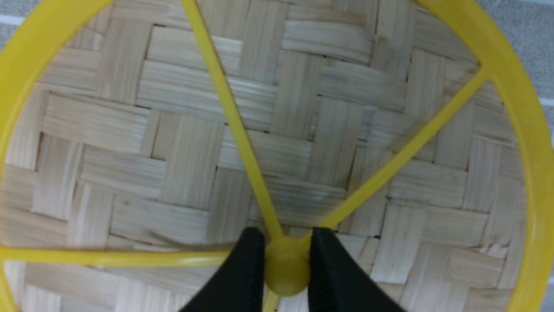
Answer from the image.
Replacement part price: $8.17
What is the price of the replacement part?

The replacement part costs $8.17.

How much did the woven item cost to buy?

I can't tell from a photo.

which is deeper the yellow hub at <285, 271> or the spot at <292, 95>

The spot at <292, 95>.

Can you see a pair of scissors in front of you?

No, there aren't any scissors in view.

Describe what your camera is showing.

A yellow ring with spokes meeting at a round yellow knob lies over a woven, straw-coloured surface, with dark gripper fingers at the bottom edge by the knob.

